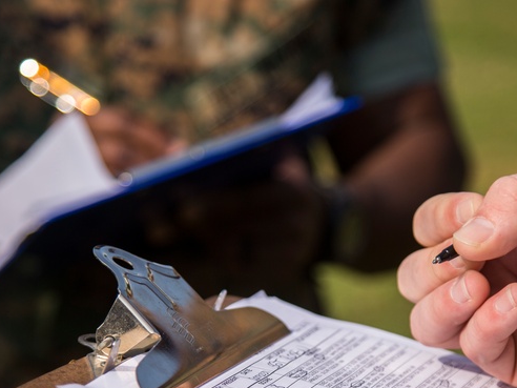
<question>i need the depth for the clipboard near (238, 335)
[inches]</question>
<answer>22.3 inches</answer>
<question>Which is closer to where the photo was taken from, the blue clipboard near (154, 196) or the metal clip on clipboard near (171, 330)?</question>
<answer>The metal clip on clipboard</answer>
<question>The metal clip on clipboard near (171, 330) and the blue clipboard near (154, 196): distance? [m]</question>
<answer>0.198 metres</answer>
